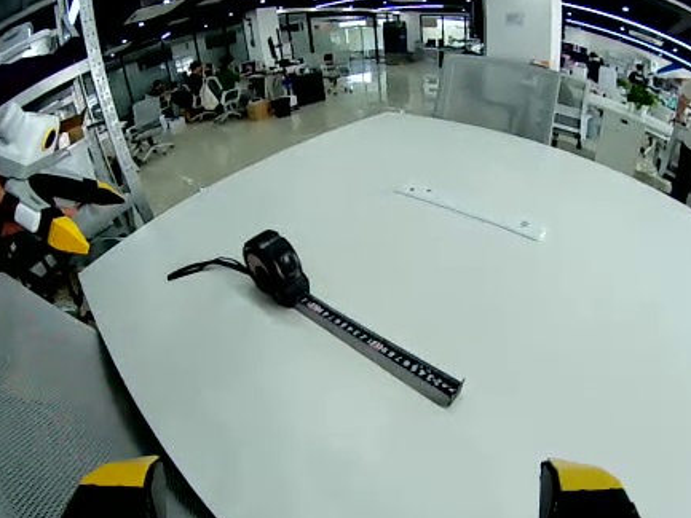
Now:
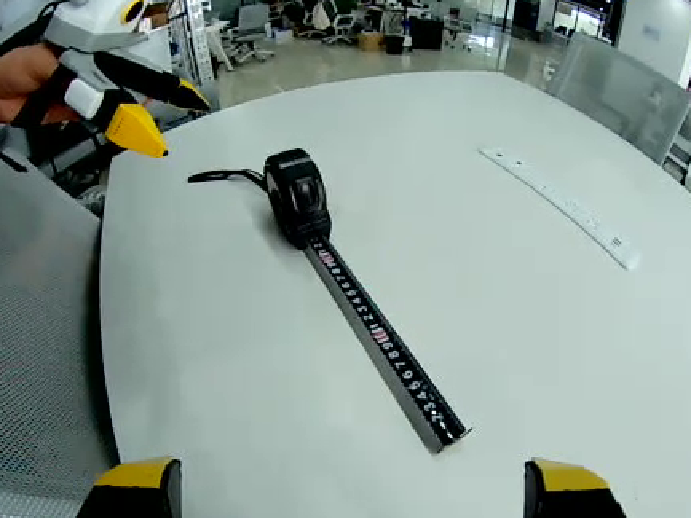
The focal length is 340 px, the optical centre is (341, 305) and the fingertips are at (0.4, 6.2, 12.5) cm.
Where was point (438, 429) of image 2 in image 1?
[441, 388]
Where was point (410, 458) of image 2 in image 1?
[423, 419]
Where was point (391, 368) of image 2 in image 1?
[395, 364]
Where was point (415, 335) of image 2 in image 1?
[400, 338]
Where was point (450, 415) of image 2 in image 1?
[446, 377]
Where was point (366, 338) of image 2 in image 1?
[367, 351]
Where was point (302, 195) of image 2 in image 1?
[285, 265]
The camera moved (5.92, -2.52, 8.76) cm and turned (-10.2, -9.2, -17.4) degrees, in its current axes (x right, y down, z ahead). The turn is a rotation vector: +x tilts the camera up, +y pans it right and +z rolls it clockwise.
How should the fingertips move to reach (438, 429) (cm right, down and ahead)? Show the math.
In image 1: (441, 388)
Lens distortion: small
Without the rotation = (441, 388) rotated by (10.2, 9.2, 17.4) degrees = (477, 364)
Disparity in y = 364 - 429 = -65 px
Pixels from centre = 364 - 305 = 59 px
Depth = (focal length * move down - pixels from centre * move ahead) / disparity = (340 * (-2.52) - 59 * 8.76) / (-65) = (-856.8 - 516.84) / (-65) = -1373.64 / (-65) = 21.1 cm
Right of the camera ≈ 6.5 cm
Down from the camera ≈ 8.3 cm
Offset = (right, down, depth) - fingertips = (6.5, 8.3, 21.1) - (0.4, 6.2, 12.5) = (6.1, 2.1, 8.6) cm
Between the fingers? no
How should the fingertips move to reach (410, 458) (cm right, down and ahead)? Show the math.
In image 1: (423, 419)
Lens distortion: large, but it mostly cancels out here
Without the rotation = (423, 419) rotated by (10.2, 9.2, 17.4) degrees = (448, 386)
Disparity in y = 386 - 458 = -72 px
Pixels from centre = 386 - 305 = 81 px
Depth = (focal length * move down - pixels from centre * move ahead) / disparity = (340 * (-2.52) - 81 * 8.76) / (-72) = (-856.8 - 709.56) / (-72) = -1566.36 / (-72) = 21.8 cm
Right of the camera ≈ 4.9 cm
Down from the camera ≈ 10.7 cm
Offset = (right, down, depth) - fingertips = (4.9, 10.7, 21.8) - (0.4, 6.2, 12.5) = (4.5, 4.5, 9.3) cm
Between the fingers? no
